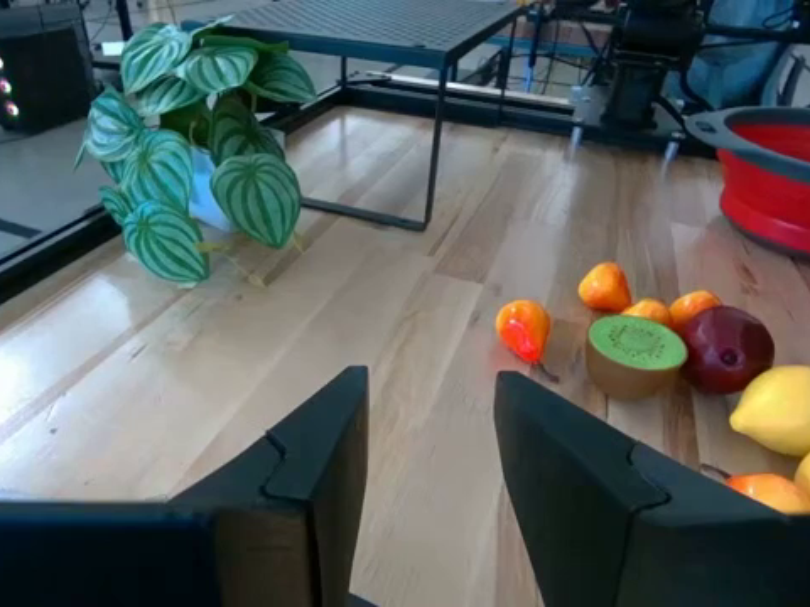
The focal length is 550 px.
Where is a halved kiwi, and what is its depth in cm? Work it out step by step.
Position in the image: (638, 353)
Edge pixels: (586, 357), (685, 357)
Size in the image = 685 - 586 = 99 px
True size: about 5.0 cm
Distance from the camera = focal length * true size / size in the image = 550 * 5.0 / 99 = 27.8 cm
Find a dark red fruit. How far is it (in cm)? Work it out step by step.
Position in the image: (724, 336)
Edge pixels: (685, 379), (758, 321)
Size in the image = sqrt((758 - 685)^2 + (379 - 321)^2) = 93 px
True size: about 4.8 cm
Distance from the camera = focal length * true size / size in the image = 550 * 4.8 / 93 = 28.4 cm
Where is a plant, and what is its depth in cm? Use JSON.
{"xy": [203, 73], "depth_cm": 35.6}
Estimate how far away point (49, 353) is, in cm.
30.8
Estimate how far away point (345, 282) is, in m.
0.384
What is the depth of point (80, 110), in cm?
331.8
